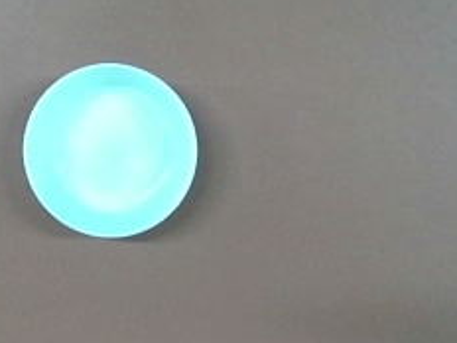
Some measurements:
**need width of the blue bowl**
Measured across, the blue bowl comes to 125 millimeters.

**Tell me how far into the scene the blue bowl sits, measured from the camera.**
The camera is separated from the blue bowl by 563 millimeters.

